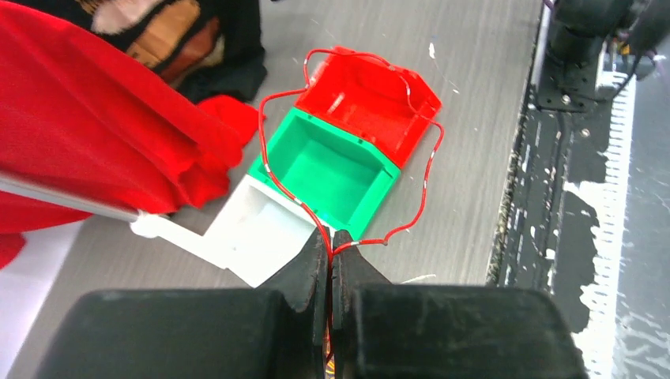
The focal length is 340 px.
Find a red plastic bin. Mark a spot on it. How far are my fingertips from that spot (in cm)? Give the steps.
Where the fingertips would meet: at (329, 232), depth: about 14.9 cm
Red plastic bin: at (355, 98), depth: about 57.8 cm
Forward = object depth - fingertip depth = 57.8 - 14.9 = 42.9 cm
Right of the fingertips: about 3.7 cm
Down from the fingertips: about -17.6 cm
Total distance = sqrt(forward^2 + right^2 + down^2) = sqrt(42.9^2 + 3.7^2 + (-17.6)^2) = 46.5 cm
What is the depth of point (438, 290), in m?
0.034
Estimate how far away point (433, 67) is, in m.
0.561
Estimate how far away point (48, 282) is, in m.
0.620
